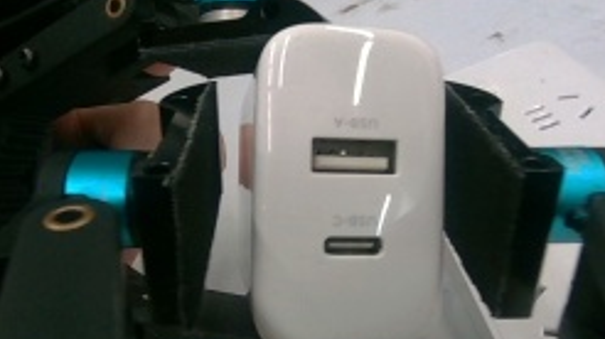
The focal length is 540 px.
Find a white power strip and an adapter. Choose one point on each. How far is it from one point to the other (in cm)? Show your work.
White power strip: pixel (566, 111), depth ≈ 21.0 cm
Adapter: pixel (350, 119), depth ≈ 7.8 cm
Difference across the image ≈ 10.3 cm
Depth difference = 21.0 - 7.8 = 13.2 cm
Total distance = sqrt(difference across the image^2 + depth difference^2) = sqrt(10.3^2 + 13.2^2) = 16.7 cm
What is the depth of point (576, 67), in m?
0.230
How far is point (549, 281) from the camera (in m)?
0.155
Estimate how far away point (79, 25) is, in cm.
11.0
